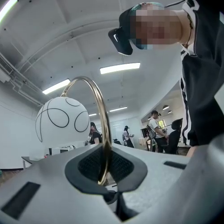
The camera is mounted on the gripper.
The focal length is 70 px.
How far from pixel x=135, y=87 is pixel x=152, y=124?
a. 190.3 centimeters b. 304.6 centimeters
b
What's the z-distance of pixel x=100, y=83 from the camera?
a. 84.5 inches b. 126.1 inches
b
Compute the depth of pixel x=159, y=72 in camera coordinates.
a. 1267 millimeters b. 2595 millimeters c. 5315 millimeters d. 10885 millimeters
b
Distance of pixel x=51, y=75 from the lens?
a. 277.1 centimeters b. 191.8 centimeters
b
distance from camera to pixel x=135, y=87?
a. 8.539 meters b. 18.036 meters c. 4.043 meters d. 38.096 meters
c
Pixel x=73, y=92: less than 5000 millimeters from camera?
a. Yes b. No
a
